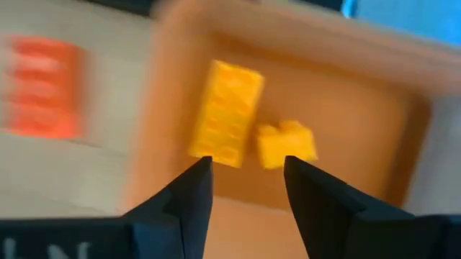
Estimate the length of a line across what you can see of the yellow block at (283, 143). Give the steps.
Physical size ≈ 4.0 cm
Edge pixels: (258, 149), (313, 138)
Apparent size = √((313 − 258)² + (149 − 138)²) = 56 px
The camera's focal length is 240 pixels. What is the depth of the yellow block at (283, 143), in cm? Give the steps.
Depth = focal length × physical size ÷ apparent size = 240 × 4.0 ÷ 56 = 17.1 cm
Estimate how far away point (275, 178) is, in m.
0.195
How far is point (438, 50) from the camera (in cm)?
17.0
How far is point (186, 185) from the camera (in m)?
0.076
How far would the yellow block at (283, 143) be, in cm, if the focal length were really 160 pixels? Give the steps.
Depth = focal length × physical size ÷ apparent size = 160 × 4.0 ÷ 56 = 11.4 cm
